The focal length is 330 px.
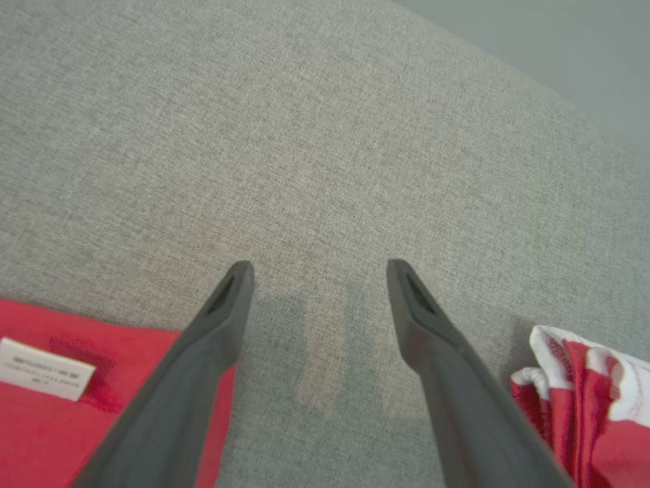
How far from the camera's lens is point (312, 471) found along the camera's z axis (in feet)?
0.451

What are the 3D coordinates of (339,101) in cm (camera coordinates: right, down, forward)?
(0.8, -7.6, 17.7)

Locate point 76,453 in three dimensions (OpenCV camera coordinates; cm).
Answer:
(-9.1, 7.7, 11.4)

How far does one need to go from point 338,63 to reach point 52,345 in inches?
7.32

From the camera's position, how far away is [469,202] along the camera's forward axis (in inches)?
7.33

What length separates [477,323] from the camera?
171 millimetres

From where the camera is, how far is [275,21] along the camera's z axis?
180 millimetres

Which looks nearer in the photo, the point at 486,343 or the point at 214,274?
the point at 214,274

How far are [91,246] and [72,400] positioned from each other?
0.058 meters

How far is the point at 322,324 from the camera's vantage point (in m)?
0.149

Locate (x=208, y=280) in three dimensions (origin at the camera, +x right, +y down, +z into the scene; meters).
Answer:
(-0.050, 0.016, 0.139)

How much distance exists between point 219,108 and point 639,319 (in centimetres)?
26.6

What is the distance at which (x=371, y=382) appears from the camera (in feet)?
0.493

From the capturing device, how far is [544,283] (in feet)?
0.619

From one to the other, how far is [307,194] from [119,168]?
8.3 centimetres

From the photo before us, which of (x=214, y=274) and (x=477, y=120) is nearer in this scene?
(x=214, y=274)

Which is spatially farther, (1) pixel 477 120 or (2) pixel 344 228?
(1) pixel 477 120

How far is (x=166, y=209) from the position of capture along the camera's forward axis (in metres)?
0.140

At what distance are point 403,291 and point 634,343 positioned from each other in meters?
0.196

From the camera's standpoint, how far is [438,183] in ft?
0.601

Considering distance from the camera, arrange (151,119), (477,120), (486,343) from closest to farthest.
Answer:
(151,119) → (486,343) → (477,120)

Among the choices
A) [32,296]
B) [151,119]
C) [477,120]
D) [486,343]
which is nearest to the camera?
[32,296]

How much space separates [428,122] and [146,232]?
15.9 cm
